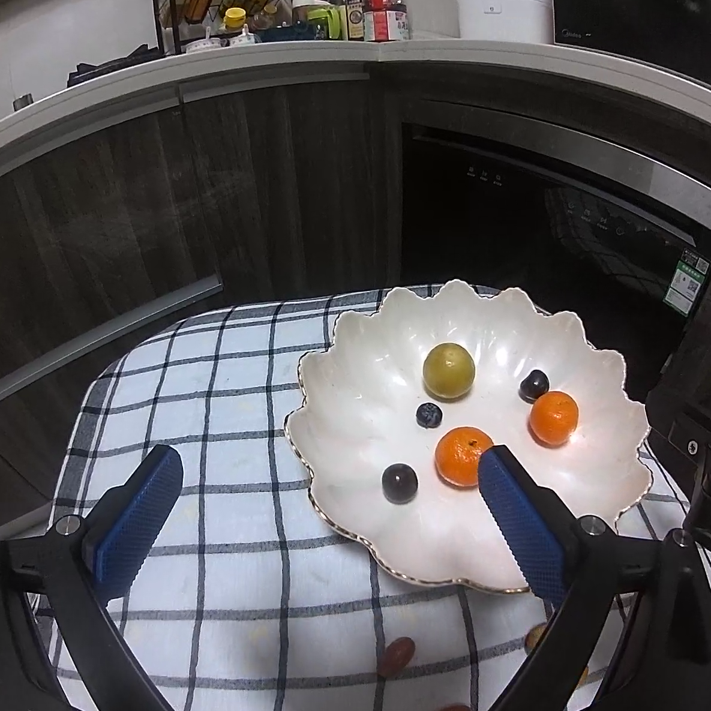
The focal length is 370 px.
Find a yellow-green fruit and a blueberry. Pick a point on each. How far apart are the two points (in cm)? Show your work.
Yellow-green fruit: at (449, 365), depth ≈ 30.6 cm
Blueberry: at (399, 482), depth ≈ 24.7 cm
Offset in the image plane ≈ 9.6 cm
Depth offset = 30.6 - 24.7 = 5.9 cm
Total distance = √(offset in the image plane² + depth offset²) = √(9.6² + 5.9²) = 11.3 cm
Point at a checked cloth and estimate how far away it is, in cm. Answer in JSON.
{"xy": [249, 609], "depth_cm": 20.4}
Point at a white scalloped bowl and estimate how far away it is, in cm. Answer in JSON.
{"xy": [356, 425], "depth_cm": 30.5}
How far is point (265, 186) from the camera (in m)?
0.601
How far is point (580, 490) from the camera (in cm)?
22.5
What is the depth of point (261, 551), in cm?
23.9
